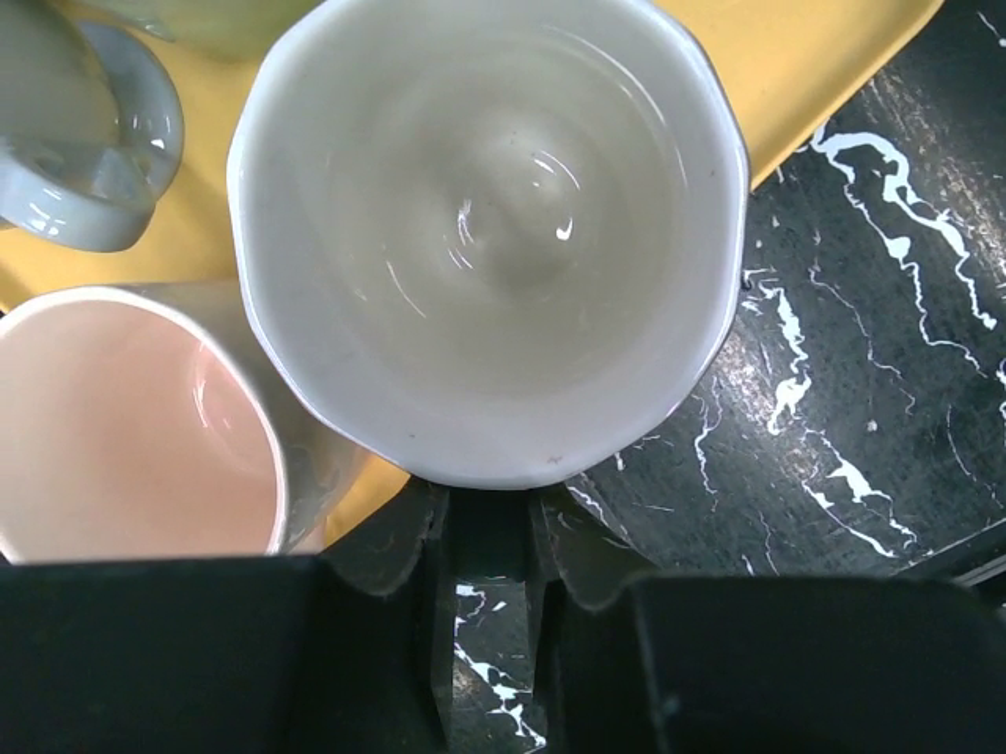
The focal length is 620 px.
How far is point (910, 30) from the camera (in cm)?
17.0
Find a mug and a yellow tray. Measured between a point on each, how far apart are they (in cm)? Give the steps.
Mug: at (488, 195), depth ≈ 11.2 cm
Yellow tray: at (791, 58), depth ≈ 18.2 cm
Difference across the image ≈ 10.9 cm
Depth difference = 18.2 − 11.2 = 7.0 cm
Total distance = √(difference across the image² + depth difference²) = √(10.9² + 7.0²) = 13.0 cm
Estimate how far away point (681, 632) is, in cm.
4.0
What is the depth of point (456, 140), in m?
0.108
